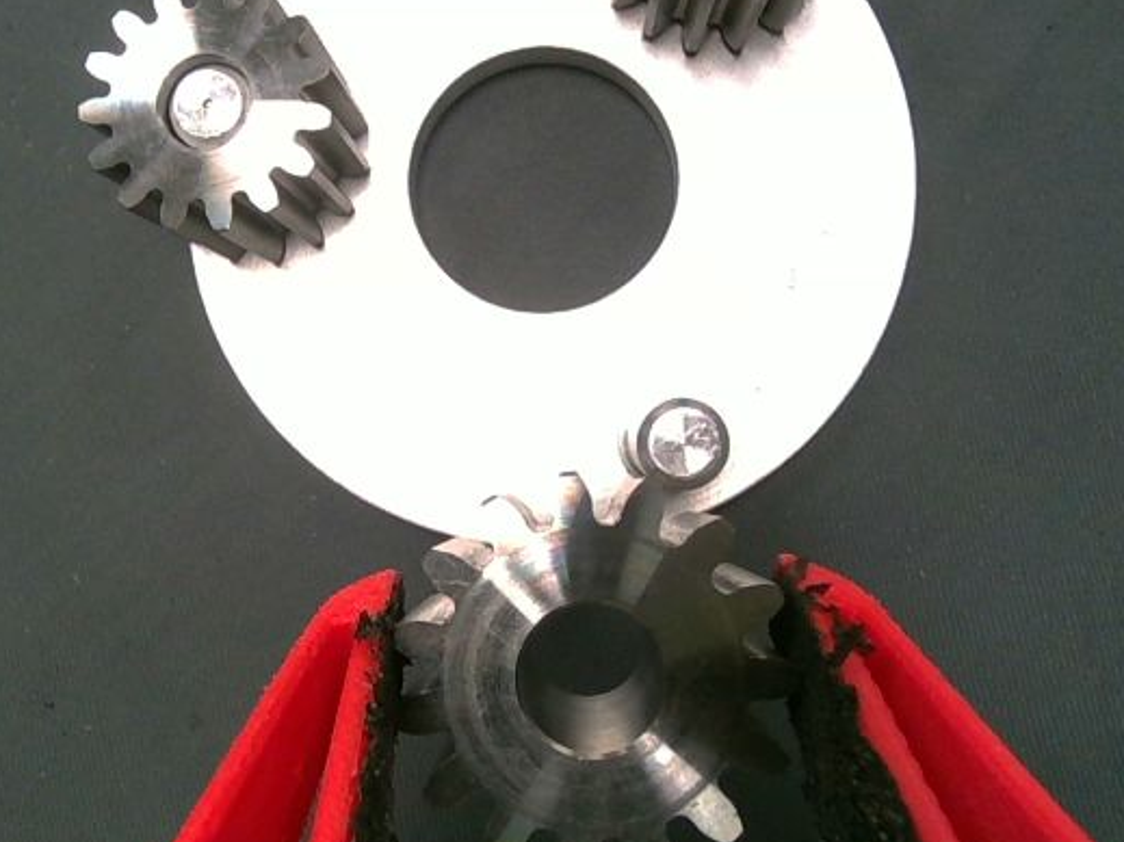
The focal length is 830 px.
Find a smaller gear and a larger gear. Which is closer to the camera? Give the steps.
Smaller gear: at (230, 117), depth: about 13.7 cm
Larger gear: at (590, 650), depth: about 8.9 cm
Comparison: 8.9 < 13.7
Closer to the camera: larger gear
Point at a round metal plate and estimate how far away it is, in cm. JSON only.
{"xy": [432, 399], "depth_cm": 15.9}
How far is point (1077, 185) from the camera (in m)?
0.160
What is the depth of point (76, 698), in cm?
16.8
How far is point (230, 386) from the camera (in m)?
0.168
